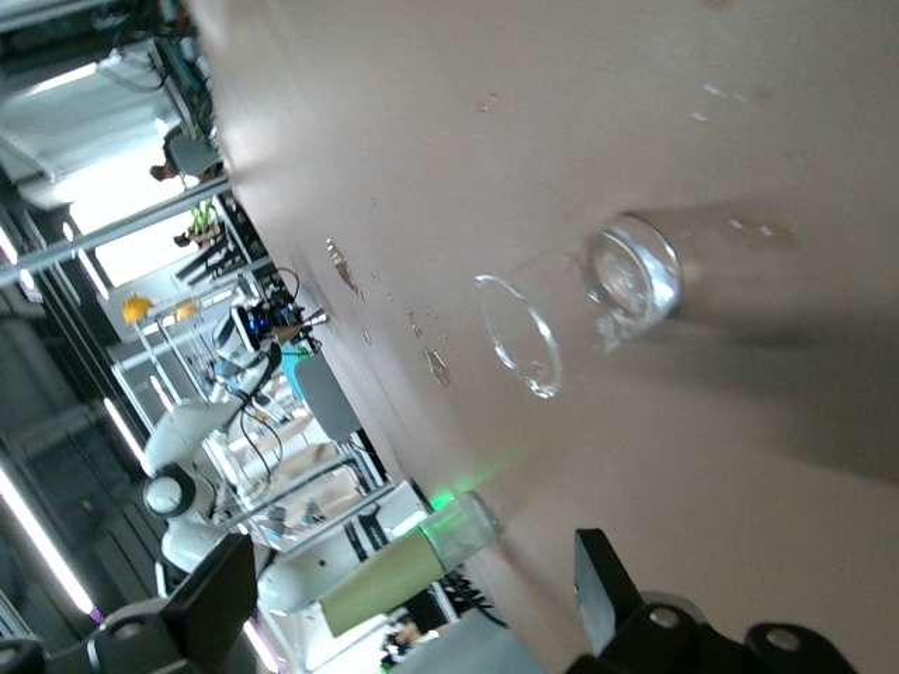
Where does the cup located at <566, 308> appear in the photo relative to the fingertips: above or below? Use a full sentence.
The cup located at <566, 308> appears above the fingertips in the photo.
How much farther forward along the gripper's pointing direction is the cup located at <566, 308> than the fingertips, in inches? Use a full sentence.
Looking down the gripper's axis, the fingertips are behind the cup located at <566, 308> by 0.9 in.
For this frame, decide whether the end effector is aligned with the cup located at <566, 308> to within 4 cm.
no
